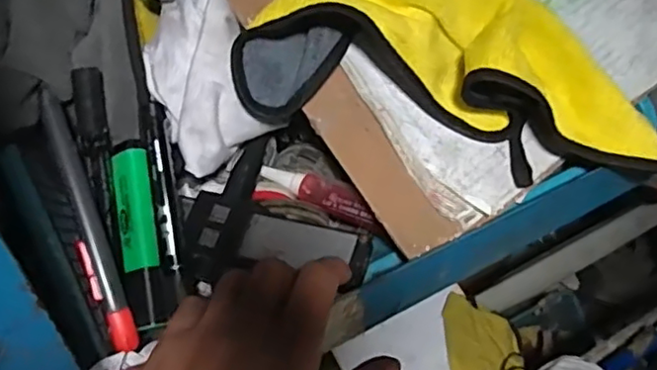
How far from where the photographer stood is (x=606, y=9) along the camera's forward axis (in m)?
0.49

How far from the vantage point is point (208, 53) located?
15.10 inches

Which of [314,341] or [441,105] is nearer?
[314,341]

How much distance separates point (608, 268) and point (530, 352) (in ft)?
1.56

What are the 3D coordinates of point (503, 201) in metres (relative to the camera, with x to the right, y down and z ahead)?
(0.117, 0.011, 0.420)

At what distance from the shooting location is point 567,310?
1.55 meters

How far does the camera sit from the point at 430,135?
418 mm

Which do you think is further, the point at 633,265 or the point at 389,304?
the point at 633,265

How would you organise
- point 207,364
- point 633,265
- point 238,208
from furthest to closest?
point 633,265, point 238,208, point 207,364

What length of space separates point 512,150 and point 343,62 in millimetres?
131

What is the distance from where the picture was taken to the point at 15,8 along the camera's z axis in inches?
14.10

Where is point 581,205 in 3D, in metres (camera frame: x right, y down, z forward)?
(0.178, 0.014, 0.439)

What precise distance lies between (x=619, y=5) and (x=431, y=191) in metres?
0.24

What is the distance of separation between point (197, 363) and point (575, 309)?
1.46 m

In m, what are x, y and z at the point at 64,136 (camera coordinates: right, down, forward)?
(-0.159, -0.030, 0.381)

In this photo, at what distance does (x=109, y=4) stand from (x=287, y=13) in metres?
0.11

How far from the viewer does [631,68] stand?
479 mm

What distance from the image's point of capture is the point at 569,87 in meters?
0.42

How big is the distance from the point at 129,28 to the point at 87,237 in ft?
0.43

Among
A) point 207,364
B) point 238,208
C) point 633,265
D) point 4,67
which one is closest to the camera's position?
point 207,364

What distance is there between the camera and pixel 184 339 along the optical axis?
31.4 cm

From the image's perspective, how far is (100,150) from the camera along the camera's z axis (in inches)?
15.05

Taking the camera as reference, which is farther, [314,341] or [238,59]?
[238,59]
